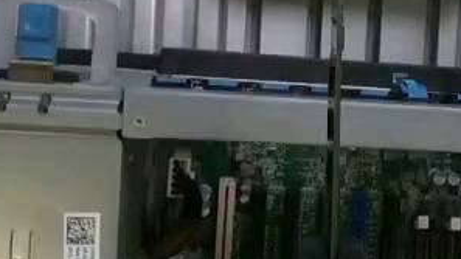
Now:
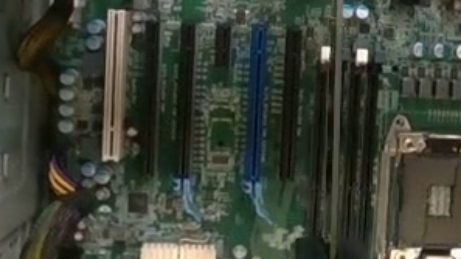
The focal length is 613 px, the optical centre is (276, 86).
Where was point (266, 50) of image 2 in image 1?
[364, 214]
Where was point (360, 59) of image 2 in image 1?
[454, 227]
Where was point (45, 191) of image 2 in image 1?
out of view
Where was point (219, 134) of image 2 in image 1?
out of view
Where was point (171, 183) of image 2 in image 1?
out of view
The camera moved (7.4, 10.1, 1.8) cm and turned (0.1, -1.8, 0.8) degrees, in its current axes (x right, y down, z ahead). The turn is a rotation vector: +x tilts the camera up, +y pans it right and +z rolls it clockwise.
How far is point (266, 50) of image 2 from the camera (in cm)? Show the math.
In image 1: (364, 214)
Lens distortion: small
With the camera's turn undone = (364, 214) rotated by (-0.1, 1.8, -0.8) degrees = (386, 214)
Parallax in y = 214 - 50 = 164 px
Pixels from centre = 214 - 86 = 128 px
Depth = (focal length * move down - pixels from centre * move ahead) / parallax = (613 * 10.1 - 128 * 1.8) / 164 = (6191.3 - 230.4) / 164 = 5960.9 / 164 = 36.3 cm
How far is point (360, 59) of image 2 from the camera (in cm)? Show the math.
In image 1: (454, 227)
Lens distortion: small
With the camera's turn undone = (454, 227) rotated by (-0.1, 1.8, -0.8) degrees = (477, 227)
Parallax in y = 227 - 59 = 168 px
Pixels from centre = 227 - 86 = 141 px
Depth = (focal length * move down - pixels from centre * move ahead) / parallax = (613 * 10.1 - 141 * 1.8) / 168 = (6191.3 - 253.8) / 168 = 5937.5 / 168 = 35.3 cm
